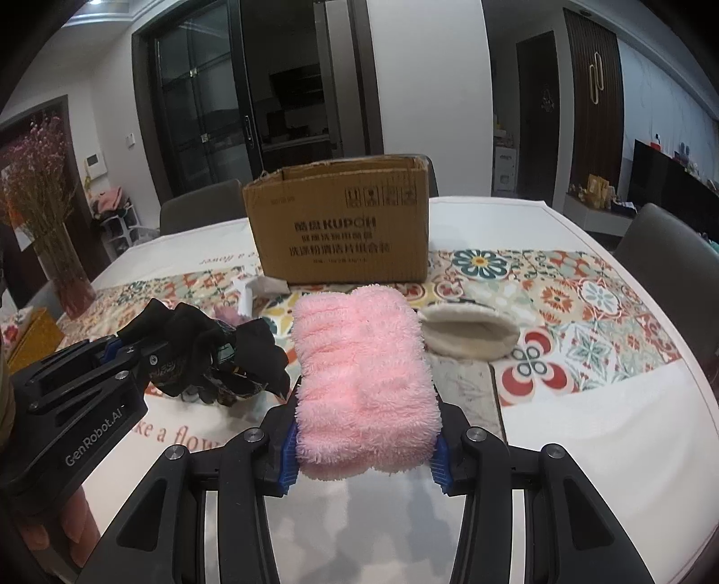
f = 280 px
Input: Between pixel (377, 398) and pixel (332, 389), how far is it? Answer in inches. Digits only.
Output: 0.7
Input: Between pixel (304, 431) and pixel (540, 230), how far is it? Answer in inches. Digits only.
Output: 23.7
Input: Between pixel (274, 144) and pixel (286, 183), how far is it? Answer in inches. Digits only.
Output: 135.6
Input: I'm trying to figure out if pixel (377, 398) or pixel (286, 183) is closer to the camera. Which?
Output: pixel (377, 398)
